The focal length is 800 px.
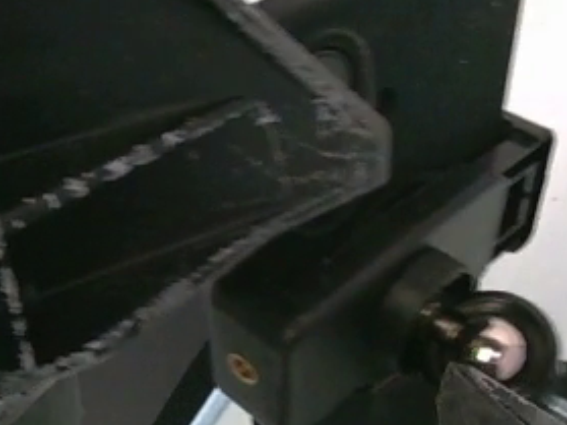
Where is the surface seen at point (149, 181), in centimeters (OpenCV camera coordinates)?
(-2.0, -0.4, 11.8)

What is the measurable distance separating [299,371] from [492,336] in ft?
0.126

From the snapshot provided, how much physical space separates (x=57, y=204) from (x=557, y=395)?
0.103 meters

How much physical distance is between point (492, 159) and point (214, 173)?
8.2 centimetres

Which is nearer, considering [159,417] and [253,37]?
[253,37]

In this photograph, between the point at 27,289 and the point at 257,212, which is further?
the point at 257,212

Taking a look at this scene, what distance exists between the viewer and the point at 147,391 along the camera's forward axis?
14.09 inches

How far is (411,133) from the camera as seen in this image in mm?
167

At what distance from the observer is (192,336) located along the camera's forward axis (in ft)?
1.206

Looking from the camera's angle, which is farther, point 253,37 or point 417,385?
point 417,385

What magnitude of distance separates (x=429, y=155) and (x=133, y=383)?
233 mm

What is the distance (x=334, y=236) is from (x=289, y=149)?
0.111 feet

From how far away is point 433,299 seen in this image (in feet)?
0.533

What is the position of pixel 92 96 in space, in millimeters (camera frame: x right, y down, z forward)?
(-26, -15, 108)

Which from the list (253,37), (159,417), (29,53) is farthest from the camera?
(159,417)

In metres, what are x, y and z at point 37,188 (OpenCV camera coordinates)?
(-0.033, -0.003, 0.105)

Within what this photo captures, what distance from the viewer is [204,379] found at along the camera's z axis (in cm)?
35.4

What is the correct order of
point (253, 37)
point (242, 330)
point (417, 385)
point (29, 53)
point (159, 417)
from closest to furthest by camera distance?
point (29, 53) < point (253, 37) < point (242, 330) < point (417, 385) < point (159, 417)

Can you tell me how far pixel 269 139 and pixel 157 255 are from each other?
2.7 cm

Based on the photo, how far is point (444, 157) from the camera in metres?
0.176

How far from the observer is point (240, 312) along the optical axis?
6.10 inches

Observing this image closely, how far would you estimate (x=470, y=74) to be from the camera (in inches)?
6.79

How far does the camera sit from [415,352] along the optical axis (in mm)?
165
